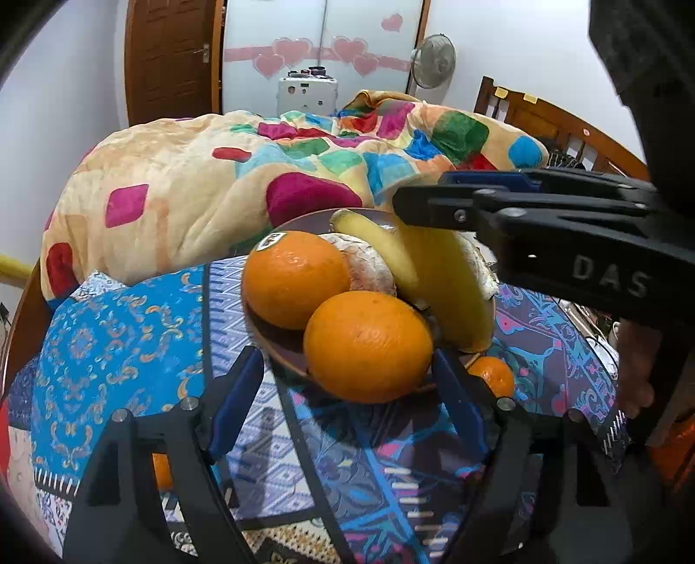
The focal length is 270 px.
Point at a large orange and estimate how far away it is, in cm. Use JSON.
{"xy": [368, 345], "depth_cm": 10.7}
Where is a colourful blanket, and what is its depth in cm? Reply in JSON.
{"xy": [167, 195], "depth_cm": 34.7}
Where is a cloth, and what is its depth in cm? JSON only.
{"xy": [322, 478], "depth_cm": 11.1}
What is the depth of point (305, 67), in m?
1.425
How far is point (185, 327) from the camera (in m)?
0.170
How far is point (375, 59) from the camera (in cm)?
150.2
